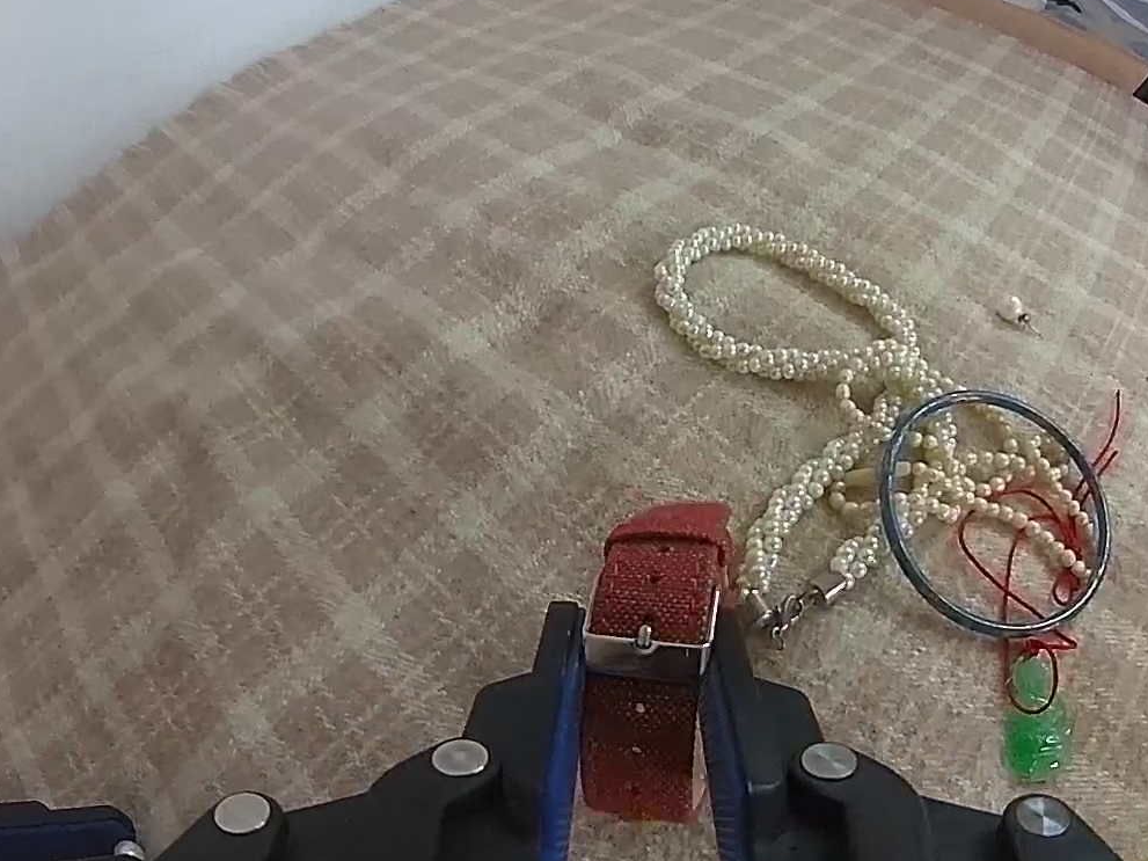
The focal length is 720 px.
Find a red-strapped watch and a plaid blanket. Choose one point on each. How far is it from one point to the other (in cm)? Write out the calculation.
Red-strapped watch: at (664, 544), depth ≈ 11.7 cm
Plaid blanket: at (275, 323), depth ≈ 22.5 cm
Offset across the image ≈ 14.1 cm
Depth offset = 22.5 − 11.7 = 10.8 cm
Distance = √(offset across the image² + depth offset²) = √(14.1² + 10.8²) = 17.8 cm
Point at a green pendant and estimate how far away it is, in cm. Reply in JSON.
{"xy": [1033, 729], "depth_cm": 13.5}
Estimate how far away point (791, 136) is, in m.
0.277
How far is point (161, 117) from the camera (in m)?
0.333
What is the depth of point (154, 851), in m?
0.127
